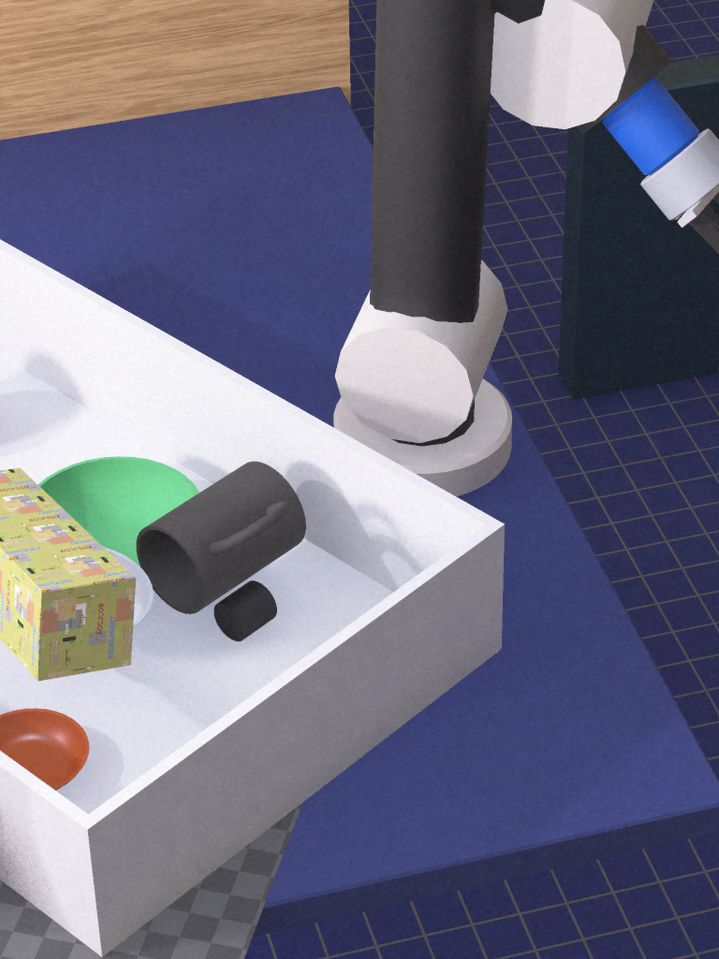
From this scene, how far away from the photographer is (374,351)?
201.3cm

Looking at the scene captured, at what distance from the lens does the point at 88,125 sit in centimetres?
253.2

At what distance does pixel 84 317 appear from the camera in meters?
2.12

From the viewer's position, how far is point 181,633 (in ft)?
6.44

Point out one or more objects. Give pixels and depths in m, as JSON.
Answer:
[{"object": "mug", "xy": [221, 537], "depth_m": 1.912}, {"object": "bowl", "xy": [44, 744], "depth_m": 1.868}]

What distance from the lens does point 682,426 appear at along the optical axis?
3.27 m

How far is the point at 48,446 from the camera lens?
2140 mm

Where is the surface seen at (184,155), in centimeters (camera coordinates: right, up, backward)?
(-16.5, 30.5, -248.8)

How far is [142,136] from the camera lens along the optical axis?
8.257 feet

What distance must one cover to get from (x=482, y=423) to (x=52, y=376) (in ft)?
1.20

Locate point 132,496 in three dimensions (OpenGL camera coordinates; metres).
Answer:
(-0.178, -0.014, -2.066)

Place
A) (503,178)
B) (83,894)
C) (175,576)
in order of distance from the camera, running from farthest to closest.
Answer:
(503,178) → (175,576) → (83,894)

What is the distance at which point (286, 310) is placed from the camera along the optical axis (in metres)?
2.29

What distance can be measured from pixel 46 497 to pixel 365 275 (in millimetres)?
550

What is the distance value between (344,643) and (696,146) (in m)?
0.46

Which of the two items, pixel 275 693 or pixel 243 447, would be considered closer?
pixel 275 693

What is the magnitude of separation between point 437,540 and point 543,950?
2.700 ft

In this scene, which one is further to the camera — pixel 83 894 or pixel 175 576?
pixel 175 576
